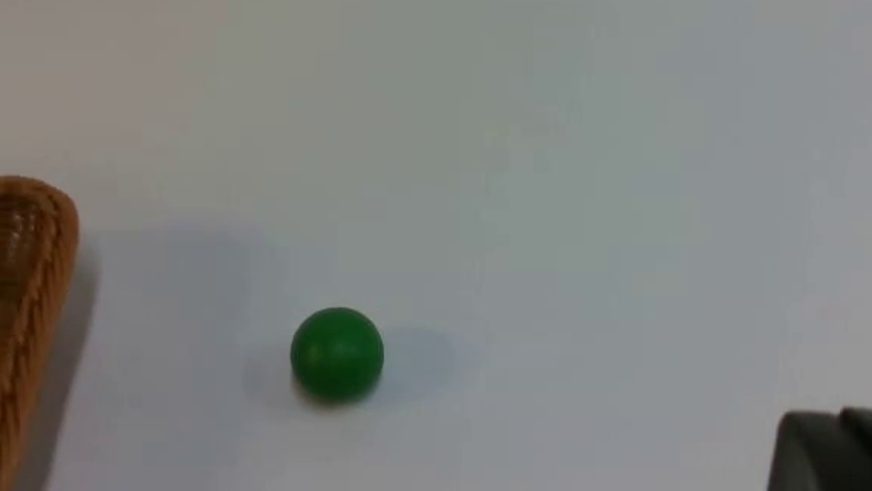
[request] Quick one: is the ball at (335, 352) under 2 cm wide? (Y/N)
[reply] N
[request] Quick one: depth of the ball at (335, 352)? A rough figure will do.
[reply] About 42 cm from the camera.
